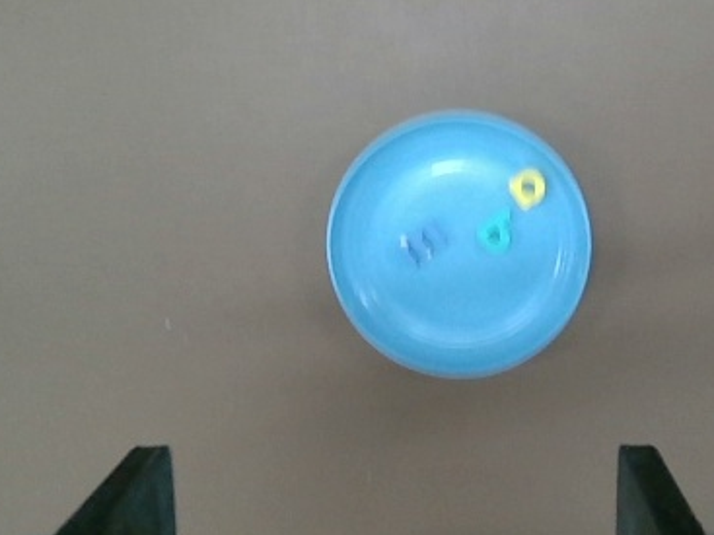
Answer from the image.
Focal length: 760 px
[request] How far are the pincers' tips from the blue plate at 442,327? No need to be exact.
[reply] 17 in in a straight line.
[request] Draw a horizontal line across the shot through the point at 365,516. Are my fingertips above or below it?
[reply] The fingertips appear above the point at 365,516 in the shot.
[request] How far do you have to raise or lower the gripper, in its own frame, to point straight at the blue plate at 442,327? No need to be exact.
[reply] Move the gripper 4 in down.
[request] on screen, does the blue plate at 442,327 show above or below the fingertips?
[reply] In the shot, the blue plate at 442,327 is above the fingertips.
